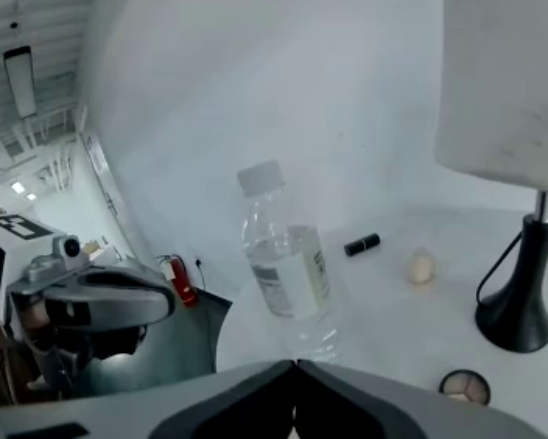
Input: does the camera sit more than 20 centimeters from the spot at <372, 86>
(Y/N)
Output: Y
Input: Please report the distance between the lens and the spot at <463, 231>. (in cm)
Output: 38.3 centimeters
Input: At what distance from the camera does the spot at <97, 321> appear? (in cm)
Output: 15.1 centimeters
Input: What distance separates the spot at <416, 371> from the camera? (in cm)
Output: 19.3 centimeters
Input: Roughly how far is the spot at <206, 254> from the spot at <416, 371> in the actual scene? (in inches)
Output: 54.0 inches
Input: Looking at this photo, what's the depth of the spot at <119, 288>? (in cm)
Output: 17.6 centimeters
